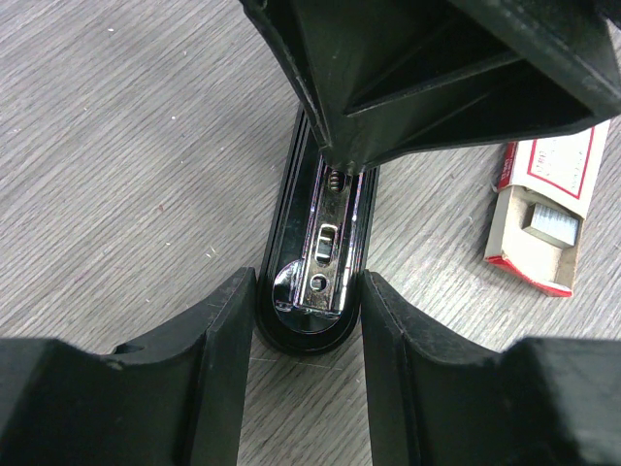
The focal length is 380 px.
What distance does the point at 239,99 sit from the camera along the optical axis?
0.171m

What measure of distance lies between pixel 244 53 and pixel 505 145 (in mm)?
129

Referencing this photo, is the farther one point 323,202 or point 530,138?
point 323,202

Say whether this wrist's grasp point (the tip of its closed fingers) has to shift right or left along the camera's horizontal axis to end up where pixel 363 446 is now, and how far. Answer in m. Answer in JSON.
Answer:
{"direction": "right", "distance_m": 0.022}

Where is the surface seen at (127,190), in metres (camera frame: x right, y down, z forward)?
(-0.076, -0.018, 0.158)

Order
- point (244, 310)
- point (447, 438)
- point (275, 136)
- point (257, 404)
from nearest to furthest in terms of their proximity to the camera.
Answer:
1. point (447, 438)
2. point (244, 310)
3. point (257, 404)
4. point (275, 136)

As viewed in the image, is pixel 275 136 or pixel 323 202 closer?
pixel 323 202

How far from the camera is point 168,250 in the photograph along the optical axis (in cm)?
15.4

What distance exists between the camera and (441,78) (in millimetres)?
70

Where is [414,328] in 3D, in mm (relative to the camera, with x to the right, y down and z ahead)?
(24, 22, 88)

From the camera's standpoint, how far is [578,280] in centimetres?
16.5

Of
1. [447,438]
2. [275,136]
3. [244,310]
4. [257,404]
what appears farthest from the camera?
[275,136]

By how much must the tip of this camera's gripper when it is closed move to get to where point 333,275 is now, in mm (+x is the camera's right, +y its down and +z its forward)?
(10, -3, -21)

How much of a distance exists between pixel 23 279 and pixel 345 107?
5.55 inches

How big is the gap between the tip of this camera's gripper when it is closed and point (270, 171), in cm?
4.9

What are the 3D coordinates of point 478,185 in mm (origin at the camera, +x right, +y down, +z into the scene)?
(76, -22, 171)

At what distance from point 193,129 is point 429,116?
109mm

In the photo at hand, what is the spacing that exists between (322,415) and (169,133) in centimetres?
13.2

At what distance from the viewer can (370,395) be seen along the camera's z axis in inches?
4.57

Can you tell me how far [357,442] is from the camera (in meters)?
0.144

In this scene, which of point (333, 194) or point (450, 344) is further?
point (333, 194)

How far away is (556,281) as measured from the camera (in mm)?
161

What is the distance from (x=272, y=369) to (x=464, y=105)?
114mm

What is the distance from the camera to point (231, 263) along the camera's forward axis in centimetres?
15.5

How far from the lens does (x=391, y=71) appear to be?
81mm

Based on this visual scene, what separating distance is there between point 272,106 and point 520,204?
0.118m

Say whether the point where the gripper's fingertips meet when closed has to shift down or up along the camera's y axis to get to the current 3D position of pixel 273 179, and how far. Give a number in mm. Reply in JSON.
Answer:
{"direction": "up", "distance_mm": 41}
